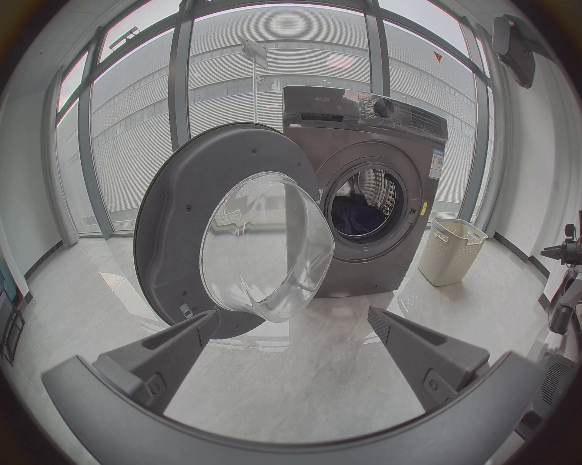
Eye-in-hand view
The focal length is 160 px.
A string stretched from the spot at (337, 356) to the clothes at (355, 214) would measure 0.601 meters.
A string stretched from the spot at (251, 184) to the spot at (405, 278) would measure 1.010 meters.
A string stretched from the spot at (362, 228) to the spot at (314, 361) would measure 0.581 meters.
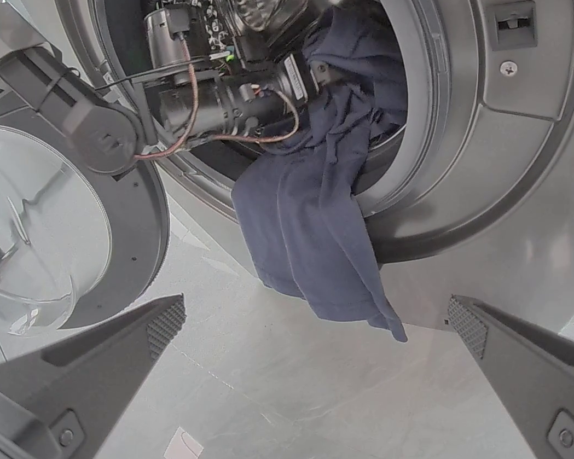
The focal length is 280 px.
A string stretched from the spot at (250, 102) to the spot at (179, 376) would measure 0.653 meters.
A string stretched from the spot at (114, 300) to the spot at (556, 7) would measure 0.579 meters.
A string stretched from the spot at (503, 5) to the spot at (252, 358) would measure 0.646 meters.
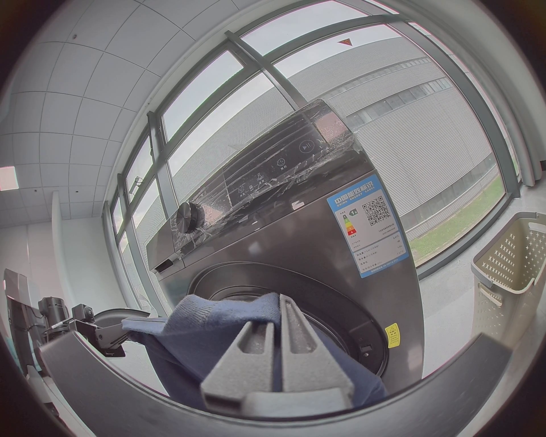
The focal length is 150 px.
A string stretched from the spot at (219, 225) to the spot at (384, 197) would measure 0.237 meters.
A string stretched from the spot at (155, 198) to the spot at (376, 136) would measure 2.228 meters.
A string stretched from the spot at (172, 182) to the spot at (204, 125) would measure 0.711 meters.
